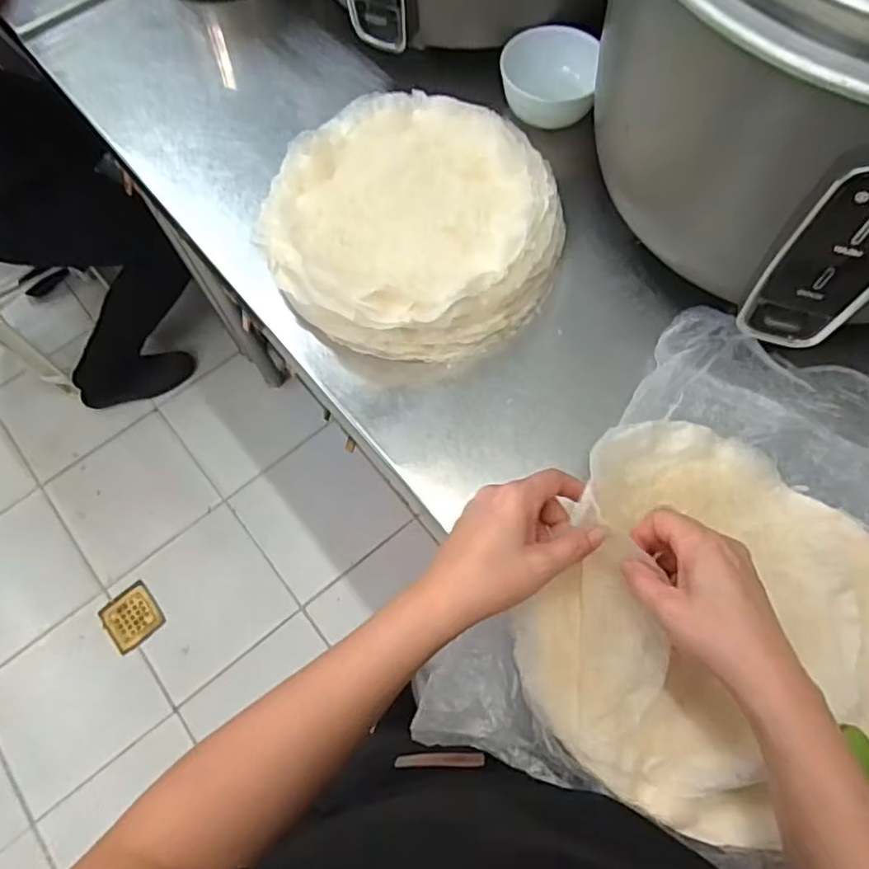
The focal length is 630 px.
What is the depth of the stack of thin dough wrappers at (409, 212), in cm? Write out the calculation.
Endpoints: (256, 228), (564, 228)
Physical span ≈ 27.8 cm
Apparent span = 564 − 256 = 308 px
Depth = focal length × physical span / apparent span = 630 × 27.8 / 308 = 56.9 cm
